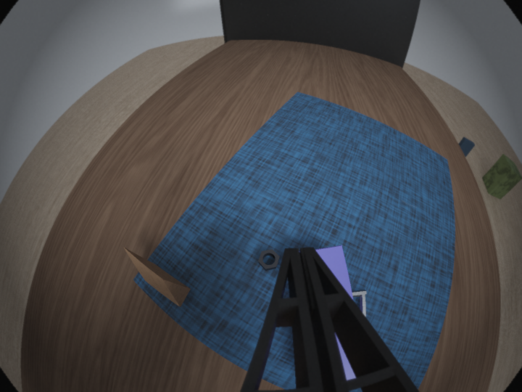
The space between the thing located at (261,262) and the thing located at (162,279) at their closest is 0.07 m.
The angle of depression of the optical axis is 57 degrees.
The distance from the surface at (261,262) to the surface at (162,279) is 0.08 m.
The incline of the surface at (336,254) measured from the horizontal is 0 degrees.
